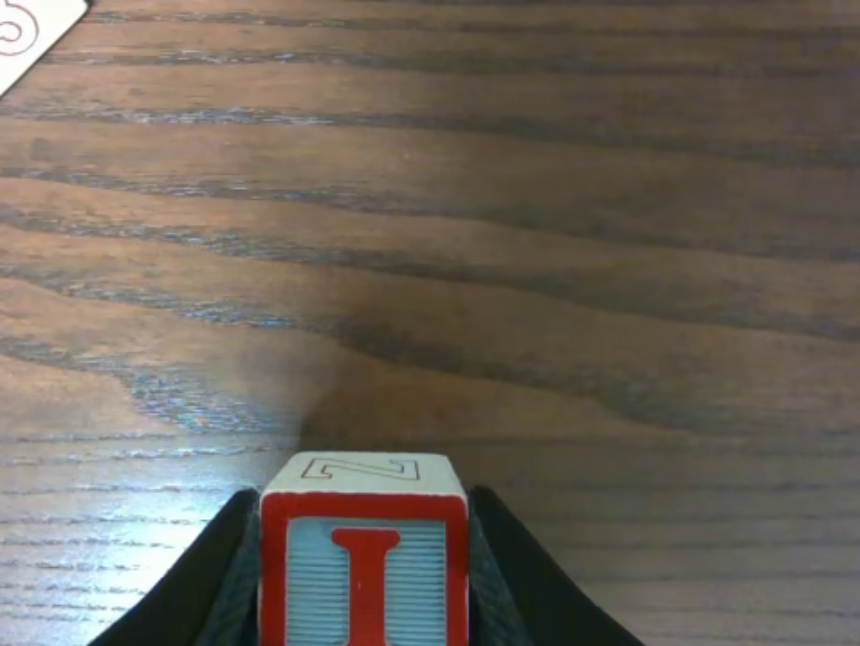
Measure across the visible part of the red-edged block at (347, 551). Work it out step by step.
Actual size ≈ 2.8 cm
Endpoints: (262, 551), (466, 551)
Apparent size = 466 - 262 = 204 px
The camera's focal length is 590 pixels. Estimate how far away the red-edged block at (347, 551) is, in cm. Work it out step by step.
Distance from the camera = focal length * actual size / apparent size = 590 * 2.8 / 204 = 8.1 cm
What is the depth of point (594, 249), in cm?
11.2
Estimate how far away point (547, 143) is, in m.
0.113
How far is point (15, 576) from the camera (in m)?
0.116
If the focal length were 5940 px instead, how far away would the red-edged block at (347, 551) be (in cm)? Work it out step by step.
Distance from the camera = focal length * actual size / apparent size = 5940 * 2.8 / 204 = 81.5 cm
